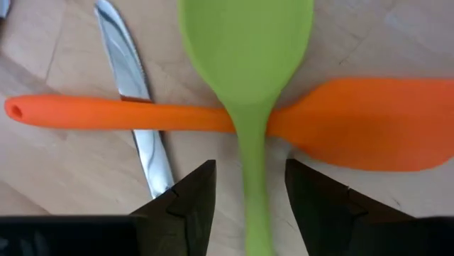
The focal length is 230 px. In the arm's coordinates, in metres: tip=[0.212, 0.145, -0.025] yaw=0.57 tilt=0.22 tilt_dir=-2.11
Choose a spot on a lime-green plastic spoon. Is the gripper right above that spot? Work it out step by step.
Lime-green plastic spoon: pixel (247, 58)
Going straight down, the gripper lands at: (250, 169)
Gap right in the picture ≈ -0.002 m
Gap up in the picture ≈ 0.052 m
Picture right, in the arm's axes = (cos(yaw), sin(yaw)) = (cos(0.57), sin(0.57)) = (0.842, 0.540)
Picture up, in the arm's axes = (-sin(yaw), cos(yaw)) = (-0.540, 0.842)
Move = gap right × picture right + gap up × picture up = -0.002 × (0.842, 0.540) + 0.052 × (-0.540, 0.842) = (-0.030, 0.043) m
New position = tip + move = (0.212, 0.145) + (-0.030, 0.043) = (0.182, 0.188) m
Distance to move = √((-0.030)² + 0.043²) = 0.052 m
Lined up (within 0.02 m)? 0.052 ≥ 0.02, so no
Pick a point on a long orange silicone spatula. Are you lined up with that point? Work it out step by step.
Long orange silicone spatula: pixel (340, 124)
Going straight down, the gripper lands at: (250, 169)
Gap right in the picture ≈ 0.032 m
Gap up in the picture ≈ 0.031 m
Picture right, in the arm's axes = (cos(yaw), sin(yaw)) = (cos(0.57), sin(0.57)) = (0.842, 0.540)
Picture up, in the arm's axes = (-sin(yaw), cos(yaw)) = (-0.540, 0.842)
Move = gap right × picture right + gap up × picture up = 0.032 × (0.842, 0.540) + 0.031 × (-0.540, 0.842) = (0.010, 0.043) m
New position = tip + move = (0.212, 0.145) + (0.010, 0.043) = (0.222, 0.188) m
Distance to move = √(0.010² + 0.043²) = 0.044 m
Lined up (within 0.02 m)? 0.044 ≥ 0.02, so no
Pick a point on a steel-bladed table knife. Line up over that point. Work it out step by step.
Steel-bladed table knife: pixel (128, 66)
Going straight down, the gripper lands at: (250, 169)
Gap right in the picture ≈ -0.047 m
Gap up in the picture ≈ 0.048 m
Picture right, in the arm's axes = (cos(yaw), sin(yaw)) = (cos(0.57), sin(0.57)) = (0.842, 0.540)
Picture up, in the arm's axes = (-sin(yaw), cos(yaw)) = (-0.540, 0.842)
Move = gap right × picture right + gap up × picture up = -0.047 × (0.842, 0.540) + 0.048 × (-0.540, 0.842) = (-0.065, 0.015) m
New position = tip + move = (0.212, 0.145) + (-0.065, 0.015) = (0.147, 0.160) m
Distance to move = √((-0.065)² + 0.015²) = 0.067 m
Lined up already (within 0.02 m)? 0.067 ≥ 0.02, so no
